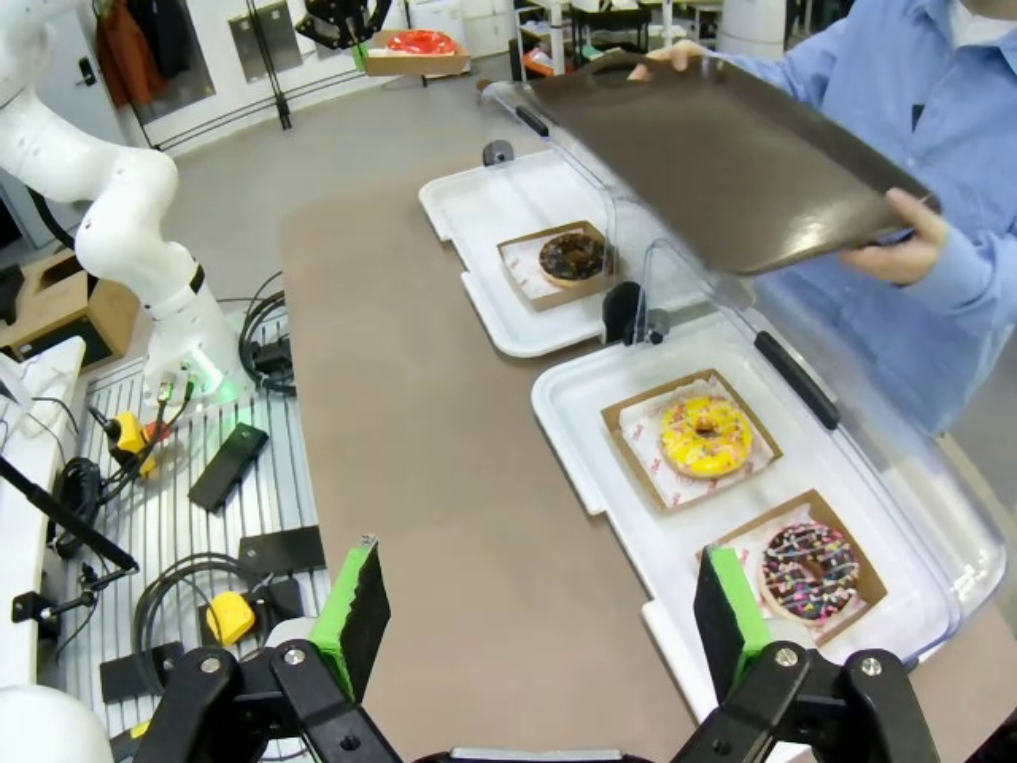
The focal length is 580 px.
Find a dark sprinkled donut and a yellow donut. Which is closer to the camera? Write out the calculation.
Dark sprinkled donut: at (574, 255), depth ≈ 75.2 cm
Yellow donut: at (704, 429), depth ≈ 55.1 cm
Depths: 55.1 < 75.2
Closer: yellow donut
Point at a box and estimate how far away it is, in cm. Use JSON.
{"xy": [65, 302], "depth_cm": 192.4}
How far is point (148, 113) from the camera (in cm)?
314.6
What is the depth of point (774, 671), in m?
0.09
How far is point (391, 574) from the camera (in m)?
0.53
